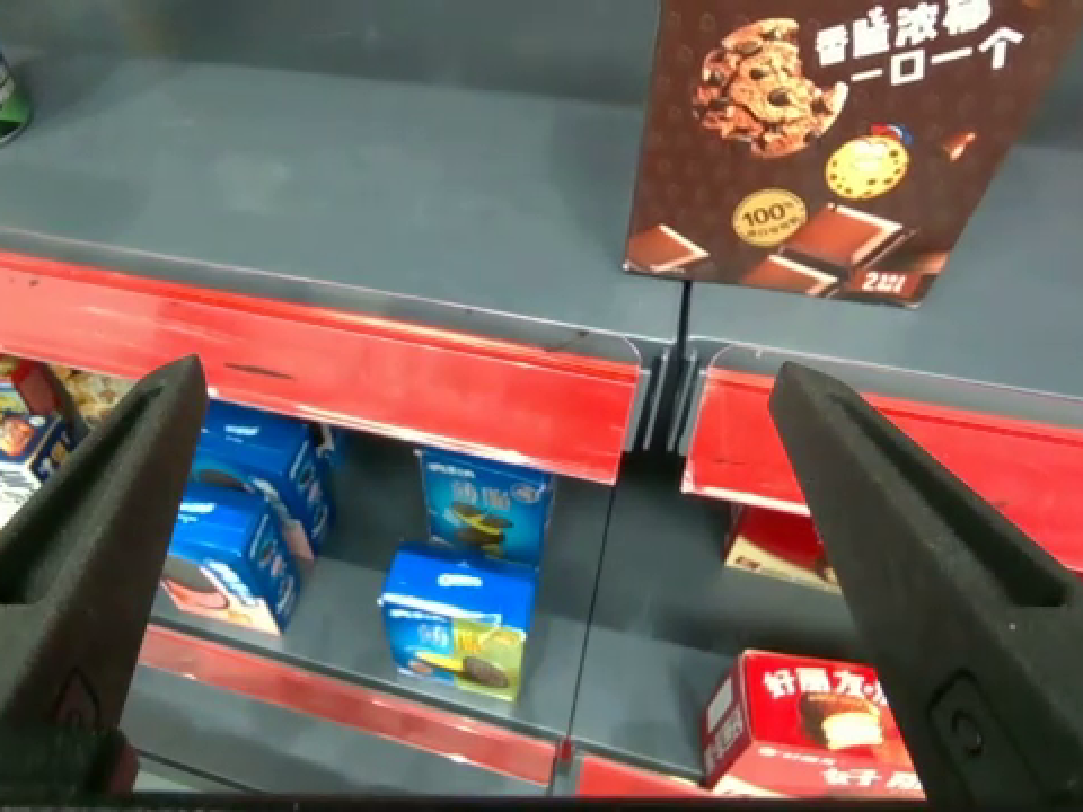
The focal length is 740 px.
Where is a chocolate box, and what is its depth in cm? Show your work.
Position in the image: (838, 116)
Endpoints: (647, 120), (1004, 153)
Size in the image = sqrt((1004 - 647)**2 + (153 - 120)**2) = 359 px
Physical size ~ 8.9 cm
Depth = focal length * physical size / size in the image = 740 * 8.9 / 359 = 18.3 cm
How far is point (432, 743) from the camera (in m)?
0.575
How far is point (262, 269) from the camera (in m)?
0.259
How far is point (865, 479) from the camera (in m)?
0.095
